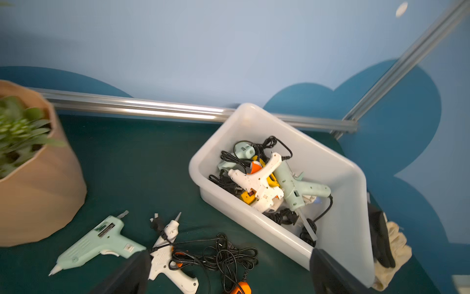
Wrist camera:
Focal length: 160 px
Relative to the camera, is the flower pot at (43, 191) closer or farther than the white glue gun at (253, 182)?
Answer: Closer.
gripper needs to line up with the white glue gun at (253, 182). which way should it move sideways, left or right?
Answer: Right.
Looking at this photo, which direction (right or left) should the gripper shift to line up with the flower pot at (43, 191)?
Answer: Left.
